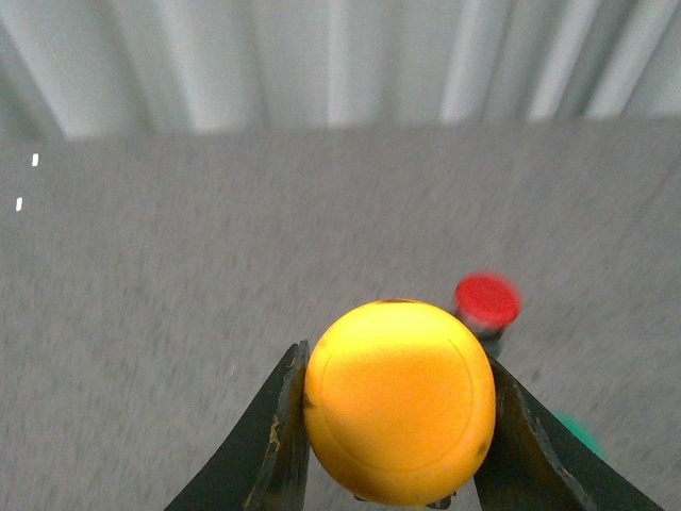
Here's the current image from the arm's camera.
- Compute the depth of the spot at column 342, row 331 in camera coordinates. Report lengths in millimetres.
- Depth: 86 mm.
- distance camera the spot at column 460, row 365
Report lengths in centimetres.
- It's 8.0 cm away.
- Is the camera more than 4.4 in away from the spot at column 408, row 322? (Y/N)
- N.
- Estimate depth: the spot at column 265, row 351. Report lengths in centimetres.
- Somewhere near 30.3 cm.
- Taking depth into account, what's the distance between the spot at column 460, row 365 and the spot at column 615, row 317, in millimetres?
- I get 308 mm.
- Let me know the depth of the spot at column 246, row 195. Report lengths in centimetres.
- About 42.9 cm.
